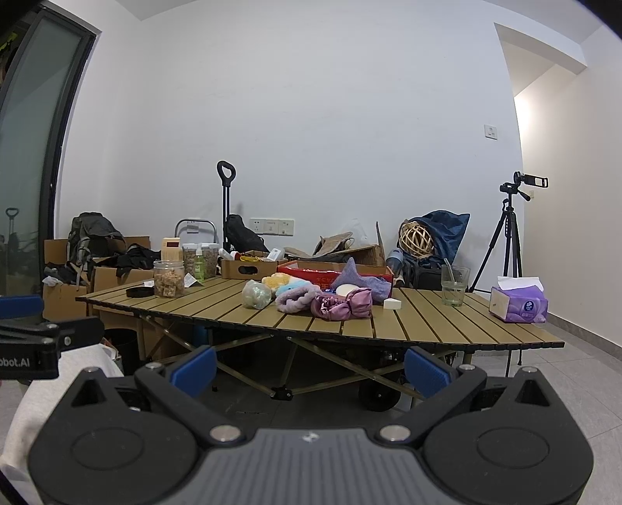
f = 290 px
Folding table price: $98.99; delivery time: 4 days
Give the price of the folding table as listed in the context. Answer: $98.99
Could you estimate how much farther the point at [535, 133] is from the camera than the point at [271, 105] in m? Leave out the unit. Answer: 0.64
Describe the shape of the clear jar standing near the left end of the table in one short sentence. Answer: The jar is roughly cylindrical.
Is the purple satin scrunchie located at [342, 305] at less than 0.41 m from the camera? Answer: No.
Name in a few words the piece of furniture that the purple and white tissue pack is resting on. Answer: The slatted table
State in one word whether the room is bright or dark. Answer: Bright
